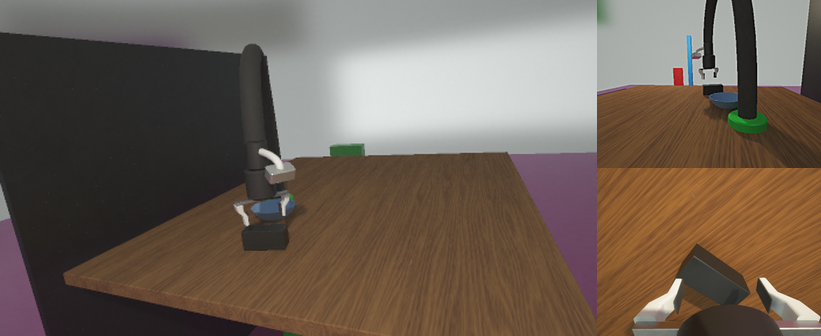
i need the depth for the block at x=713, y=277
I need it in centimetres.
Answer:
15.6
i need the depth for the point at x=630, y=288
I need it in centimetres.
Answer:
22.0
i need the depth for the point at x=672, y=170
I need it in centimetres.
Answer:
14.8
